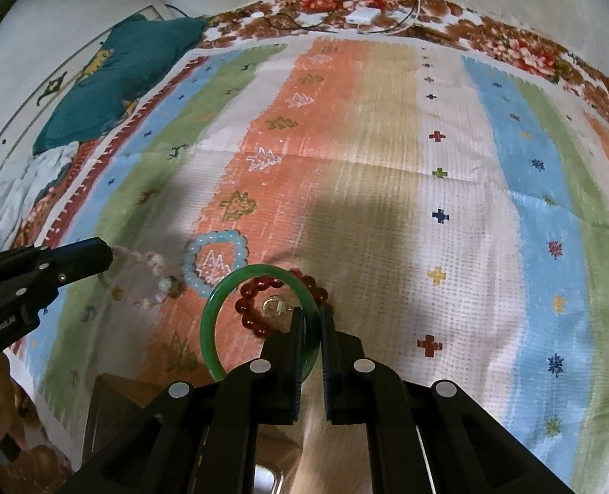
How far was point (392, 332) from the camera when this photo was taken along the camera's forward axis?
0.178 m

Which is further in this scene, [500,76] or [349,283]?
[500,76]

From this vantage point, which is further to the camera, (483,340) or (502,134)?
(502,134)

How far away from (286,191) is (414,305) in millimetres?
159

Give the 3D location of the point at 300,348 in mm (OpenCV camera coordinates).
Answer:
(-2, 37, 90)

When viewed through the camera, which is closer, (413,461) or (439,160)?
(413,461)

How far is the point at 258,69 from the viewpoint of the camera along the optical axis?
41.6 cm

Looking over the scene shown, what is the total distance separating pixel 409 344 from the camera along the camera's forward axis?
170 mm

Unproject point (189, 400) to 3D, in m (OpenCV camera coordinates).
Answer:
(-0.034, 0.044, 0.061)

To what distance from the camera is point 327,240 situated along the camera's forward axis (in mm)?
223

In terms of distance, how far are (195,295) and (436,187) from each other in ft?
0.818

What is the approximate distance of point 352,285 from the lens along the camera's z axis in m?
0.201

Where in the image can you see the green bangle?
[215, 311]

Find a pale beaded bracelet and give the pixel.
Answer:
[147,280]

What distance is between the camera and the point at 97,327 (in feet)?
0.690

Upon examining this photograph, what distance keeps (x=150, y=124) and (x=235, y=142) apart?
0.820 feet

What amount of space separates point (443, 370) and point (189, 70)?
2.499 ft

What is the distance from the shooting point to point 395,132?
0.277 meters

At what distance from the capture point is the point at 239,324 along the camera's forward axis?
0.657ft
